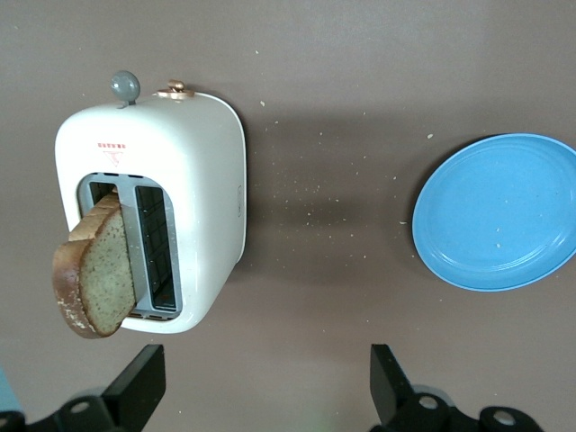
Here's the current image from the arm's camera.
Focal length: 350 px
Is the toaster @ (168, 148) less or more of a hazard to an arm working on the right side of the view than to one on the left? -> less
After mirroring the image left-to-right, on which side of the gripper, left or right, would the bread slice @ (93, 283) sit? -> right
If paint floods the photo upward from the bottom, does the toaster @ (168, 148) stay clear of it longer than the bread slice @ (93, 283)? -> yes
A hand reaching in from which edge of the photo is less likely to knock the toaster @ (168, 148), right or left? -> right
